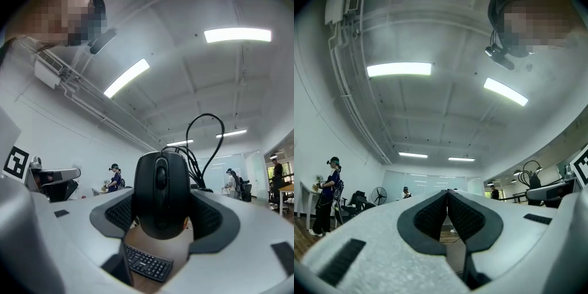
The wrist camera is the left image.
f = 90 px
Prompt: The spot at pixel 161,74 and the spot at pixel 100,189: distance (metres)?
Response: 3.83

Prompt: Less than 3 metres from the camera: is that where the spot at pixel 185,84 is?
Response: yep

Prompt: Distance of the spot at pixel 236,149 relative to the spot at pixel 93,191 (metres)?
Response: 5.80

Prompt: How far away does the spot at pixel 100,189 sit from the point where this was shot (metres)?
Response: 2.53

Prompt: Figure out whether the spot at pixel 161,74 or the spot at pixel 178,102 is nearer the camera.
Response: spot at pixel 161,74

